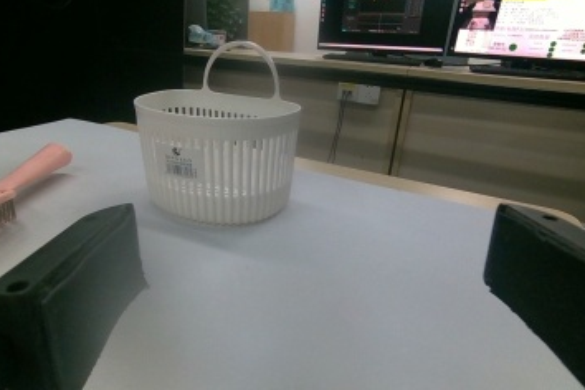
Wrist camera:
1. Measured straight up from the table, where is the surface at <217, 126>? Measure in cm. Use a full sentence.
Relative to the table, the height of the surface at <217, 126> is 9.4 centimeters.
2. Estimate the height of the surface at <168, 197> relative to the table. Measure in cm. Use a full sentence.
The surface at <168, 197> is 2.1 centimeters above the table.
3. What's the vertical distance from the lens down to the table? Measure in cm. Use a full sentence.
The camera is 16.6 centimeters above the table.
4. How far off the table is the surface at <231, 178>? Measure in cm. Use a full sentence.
The surface at <231, 178> is 4.9 centimeters above the table.
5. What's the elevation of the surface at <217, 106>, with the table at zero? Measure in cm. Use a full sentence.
Relative to the table, the height of the surface at <217, 106> is 8.6 centimeters.
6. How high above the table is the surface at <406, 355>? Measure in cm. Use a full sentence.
Relative to the table, the height of the surface at <406, 355> is 0.0 centimeters.
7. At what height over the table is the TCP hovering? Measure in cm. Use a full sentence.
The tool tip's height over the table is 11.4 centimeters.
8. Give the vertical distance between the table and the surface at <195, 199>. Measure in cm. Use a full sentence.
Measured up from the table, the surface at <195, 199> is at 2.6 centimeters.
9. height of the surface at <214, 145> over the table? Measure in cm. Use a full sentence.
Measured up from the table, the surface at <214, 145> is at 7.8 centimeters.
